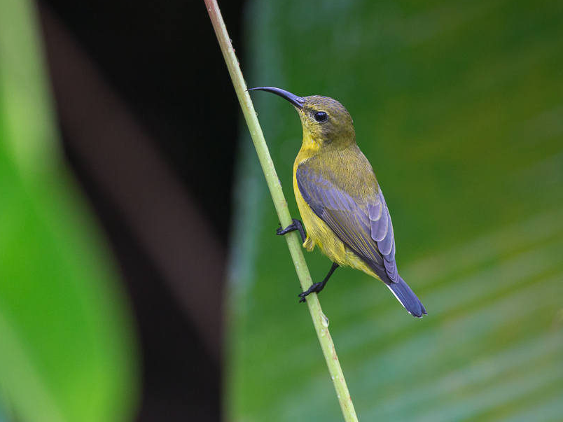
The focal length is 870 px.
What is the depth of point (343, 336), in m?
0.416
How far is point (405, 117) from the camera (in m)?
0.384
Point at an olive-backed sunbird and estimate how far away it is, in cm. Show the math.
Position in the image: (342, 198)
Edge pixels: (286, 91), (416, 316)
Size in the image = √((416 − 286)² + (316 − 91)²) = 260 px
Real size ≈ 9.4 cm
Depth = focal length × real size / size in the image = 870 × 9.4 / 260 = 31.5 cm
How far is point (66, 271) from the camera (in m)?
0.303
